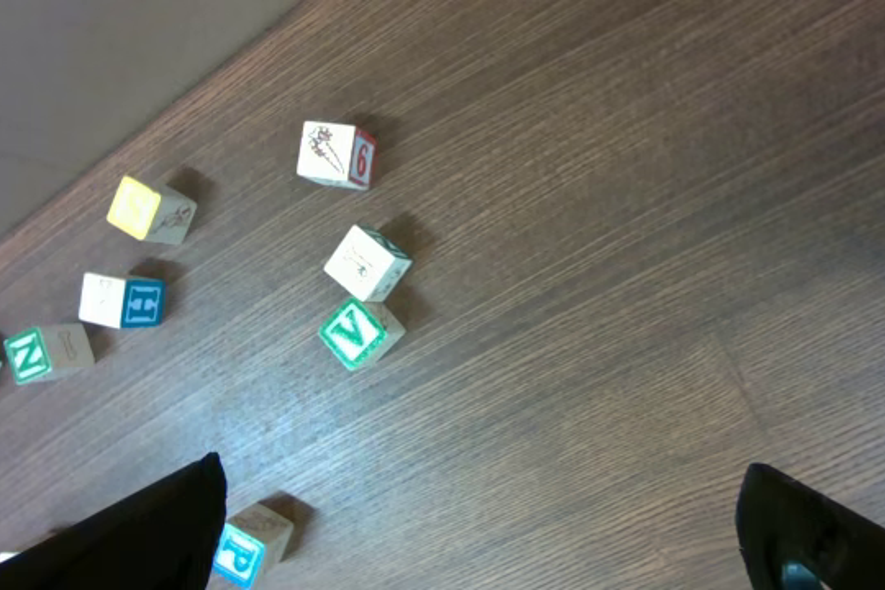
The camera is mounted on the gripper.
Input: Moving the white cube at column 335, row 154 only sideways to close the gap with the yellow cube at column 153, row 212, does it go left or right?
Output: Left.
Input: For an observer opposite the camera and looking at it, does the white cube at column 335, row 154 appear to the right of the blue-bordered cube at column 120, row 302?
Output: No.
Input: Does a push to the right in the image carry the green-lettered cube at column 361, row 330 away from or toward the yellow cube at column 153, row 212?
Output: Away from.
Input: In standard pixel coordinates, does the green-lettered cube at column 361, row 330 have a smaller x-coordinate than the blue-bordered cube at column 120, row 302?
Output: No.
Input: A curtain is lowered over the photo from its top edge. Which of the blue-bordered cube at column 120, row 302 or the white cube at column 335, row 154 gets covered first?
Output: The white cube.
